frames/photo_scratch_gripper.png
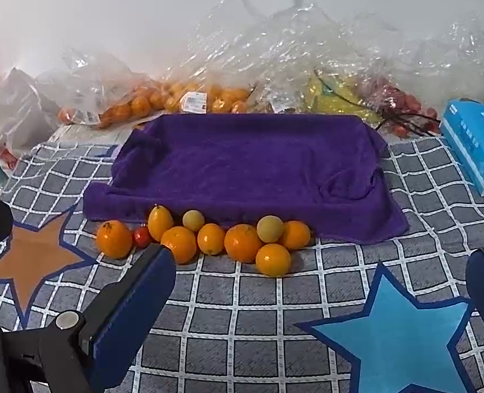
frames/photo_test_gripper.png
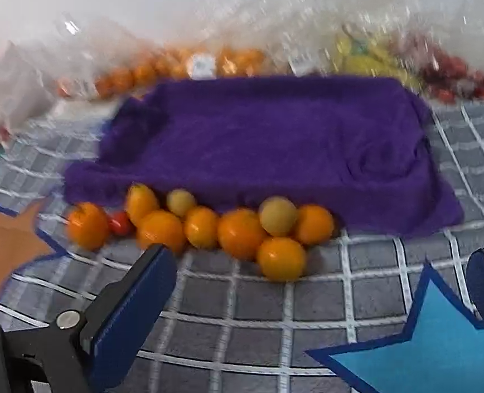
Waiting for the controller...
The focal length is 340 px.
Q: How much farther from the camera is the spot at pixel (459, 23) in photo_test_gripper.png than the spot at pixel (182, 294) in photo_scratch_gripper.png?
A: 7.4 centimetres
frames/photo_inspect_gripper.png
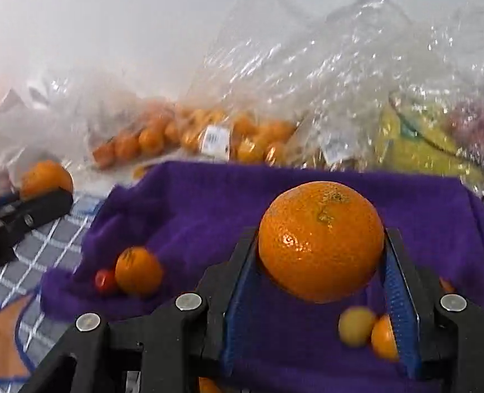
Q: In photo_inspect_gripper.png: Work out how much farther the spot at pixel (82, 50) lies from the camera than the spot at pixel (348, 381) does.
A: Approximately 36.9 centimetres
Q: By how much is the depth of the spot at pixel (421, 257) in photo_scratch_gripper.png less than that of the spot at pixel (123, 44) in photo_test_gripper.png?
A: 16.5 centimetres
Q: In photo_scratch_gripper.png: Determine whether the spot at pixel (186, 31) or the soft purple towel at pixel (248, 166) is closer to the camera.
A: The soft purple towel at pixel (248, 166)
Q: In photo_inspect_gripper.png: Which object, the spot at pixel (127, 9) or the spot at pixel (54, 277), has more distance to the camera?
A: The spot at pixel (127, 9)
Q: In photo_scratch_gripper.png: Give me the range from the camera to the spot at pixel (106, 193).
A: Approximately 41.0 centimetres
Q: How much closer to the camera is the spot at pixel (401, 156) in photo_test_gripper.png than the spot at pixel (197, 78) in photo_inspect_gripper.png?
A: 16.3 centimetres
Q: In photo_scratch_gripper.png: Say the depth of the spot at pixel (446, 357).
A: Approximately 23.9 centimetres
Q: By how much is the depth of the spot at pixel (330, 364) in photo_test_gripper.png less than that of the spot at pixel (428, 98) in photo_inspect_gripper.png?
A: 11.0 centimetres
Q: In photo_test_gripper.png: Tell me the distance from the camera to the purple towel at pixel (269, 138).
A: Approximately 38.2 centimetres
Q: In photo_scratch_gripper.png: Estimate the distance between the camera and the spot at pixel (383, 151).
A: Approximately 45.5 centimetres
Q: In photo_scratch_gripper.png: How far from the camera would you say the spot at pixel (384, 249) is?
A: Approximately 33.5 centimetres
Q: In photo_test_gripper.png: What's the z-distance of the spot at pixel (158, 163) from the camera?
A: Approximately 38.2 centimetres
